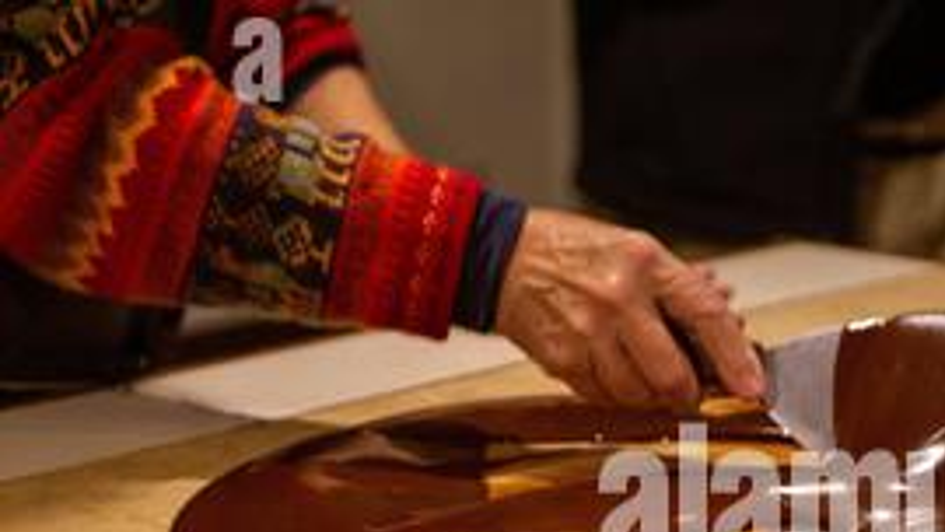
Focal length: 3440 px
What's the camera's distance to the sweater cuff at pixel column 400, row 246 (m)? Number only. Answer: 1.66
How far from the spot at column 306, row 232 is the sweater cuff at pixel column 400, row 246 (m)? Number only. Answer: 0.05
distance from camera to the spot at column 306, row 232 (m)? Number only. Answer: 1.66
